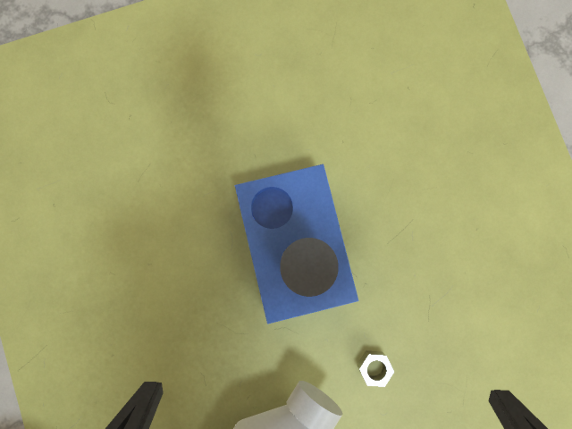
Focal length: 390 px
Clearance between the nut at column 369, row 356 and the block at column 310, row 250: 3.8 centimeters
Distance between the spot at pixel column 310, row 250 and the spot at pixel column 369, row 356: 10.5 centimeters
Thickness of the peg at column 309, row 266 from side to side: 2.8 centimeters
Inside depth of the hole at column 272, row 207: 1.0 centimeters
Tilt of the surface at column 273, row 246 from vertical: 90°
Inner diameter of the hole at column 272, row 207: 2.6 centimeters
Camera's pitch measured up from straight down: 5°
